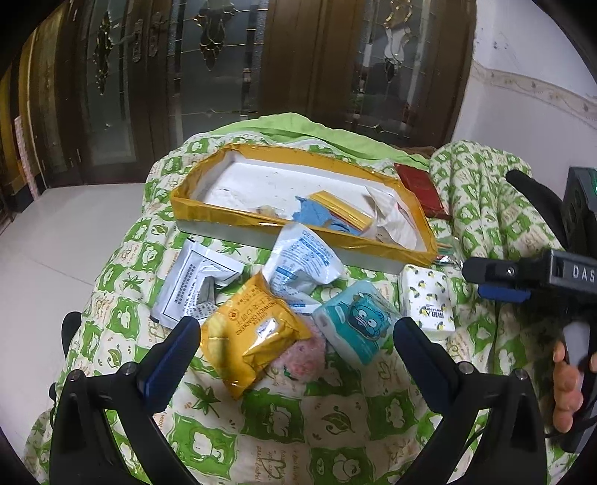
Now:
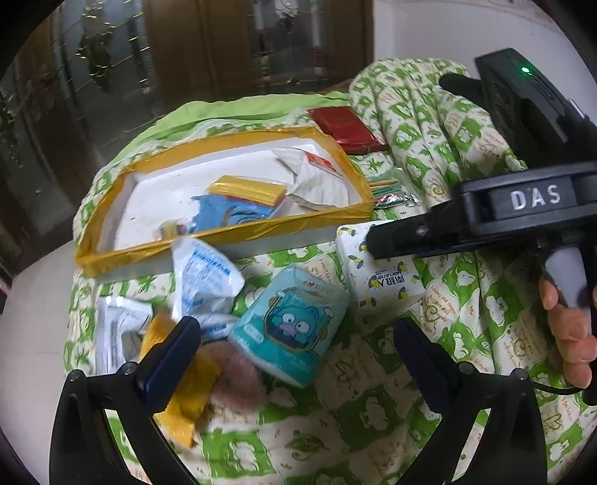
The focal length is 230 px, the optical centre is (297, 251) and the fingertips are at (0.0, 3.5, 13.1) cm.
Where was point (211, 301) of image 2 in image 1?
[301, 281]
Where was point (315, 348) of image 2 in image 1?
[377, 341]
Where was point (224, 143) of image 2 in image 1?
[325, 163]
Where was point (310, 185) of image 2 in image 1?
[394, 226]
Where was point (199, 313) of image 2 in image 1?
[289, 286]
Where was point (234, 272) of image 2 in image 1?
[333, 266]
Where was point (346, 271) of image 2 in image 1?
[404, 298]
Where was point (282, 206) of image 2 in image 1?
[368, 233]
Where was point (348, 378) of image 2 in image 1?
[385, 377]
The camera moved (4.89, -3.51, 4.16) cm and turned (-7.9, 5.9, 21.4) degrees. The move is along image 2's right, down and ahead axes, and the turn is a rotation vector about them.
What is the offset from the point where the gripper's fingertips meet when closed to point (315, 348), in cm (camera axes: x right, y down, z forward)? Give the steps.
Same point in image 1: (377, 341)
Lens distortion: large, but it has little effect on this depth
With the camera's turn undone = (377, 341) rotated by (7.9, -5.9, -21.4) degrees = (369, 276)
Disparity in y = 276 − 348 = -72 px
Pixels from centre = 276 − 251 = 25 px
Depth = (focal length × move down − pixels from centre × move ahead) ÷ disparity = (230 × (-3.51) − 25 × 4.16) ÷ (-72) = (-807.3 − 104) ÷ (-72) = -911.3 ÷ (-72) = 12.7 cm
Right of the camera ≈ 1.0 cm
Down from the camera ≈ 5.7 cm
From the fingertips = (right, down, depth) − fingertips = (1.0, 5.7, 12.7) − (0.0, 3.5, 13.1) = (1.0, 2.2, -0.4) cm
If I closed now, would that point be between the fingertips? no
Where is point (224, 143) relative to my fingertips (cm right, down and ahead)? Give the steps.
Same point in image 1: (325, 163)
Lens distortion: too large to triangulate
Estimated depth ≈ 28.6 cm
Right of the camera ≈ -10.4 cm
Down from the camera ≈ -15.2 cm
From the fingertips = (right, down, depth) − fingertips = (-10.4, -15.2, 28.6) − (0.0, 3.5, 13.1) = (-10.4, -18.7, 15.5) cm
If I closed now, would that point be between the fingertips? no
